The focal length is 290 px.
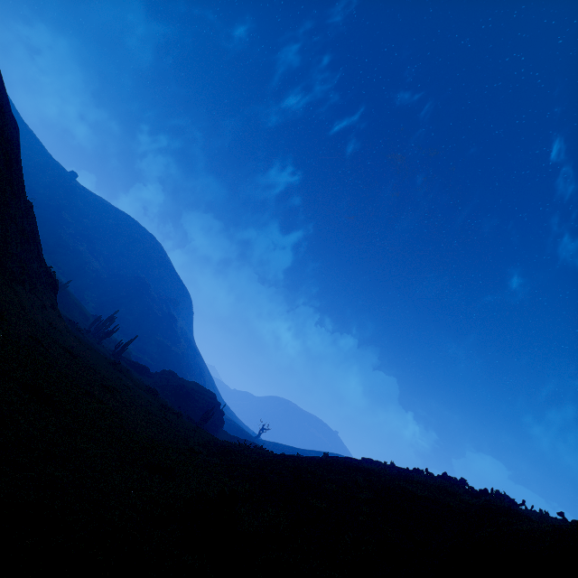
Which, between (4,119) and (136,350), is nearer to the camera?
(4,119)

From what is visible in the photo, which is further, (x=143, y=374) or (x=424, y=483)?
(x=143, y=374)

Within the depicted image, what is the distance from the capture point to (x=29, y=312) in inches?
523

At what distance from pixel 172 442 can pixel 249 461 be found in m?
3.22

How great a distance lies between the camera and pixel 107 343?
190 ft

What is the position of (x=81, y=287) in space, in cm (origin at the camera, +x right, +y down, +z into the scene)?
(-5343, -35, 7450)

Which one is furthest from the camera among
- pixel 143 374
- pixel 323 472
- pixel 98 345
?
pixel 143 374

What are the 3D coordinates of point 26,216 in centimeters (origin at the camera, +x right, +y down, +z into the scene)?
(-1589, -440, 1750)

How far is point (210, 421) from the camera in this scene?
4834cm

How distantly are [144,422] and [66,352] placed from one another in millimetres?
4902

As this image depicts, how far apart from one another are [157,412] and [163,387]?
3340 cm

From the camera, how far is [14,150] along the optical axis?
15.8 metres

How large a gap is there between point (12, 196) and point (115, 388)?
38.0ft

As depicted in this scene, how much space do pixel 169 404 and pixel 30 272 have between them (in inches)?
903

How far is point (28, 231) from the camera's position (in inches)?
696

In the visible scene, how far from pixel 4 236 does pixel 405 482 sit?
19.5 m

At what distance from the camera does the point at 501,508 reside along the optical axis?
475cm

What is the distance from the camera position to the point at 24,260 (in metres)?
16.1

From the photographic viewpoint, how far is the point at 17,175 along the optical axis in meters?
16.0

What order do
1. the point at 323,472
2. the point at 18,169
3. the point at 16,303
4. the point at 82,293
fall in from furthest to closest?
the point at 82,293, the point at 18,169, the point at 16,303, the point at 323,472

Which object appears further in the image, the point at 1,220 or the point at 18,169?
the point at 18,169

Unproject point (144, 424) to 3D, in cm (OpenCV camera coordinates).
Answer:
(-531, 495, 1059)

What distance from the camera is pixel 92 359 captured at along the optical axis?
56.3 ft
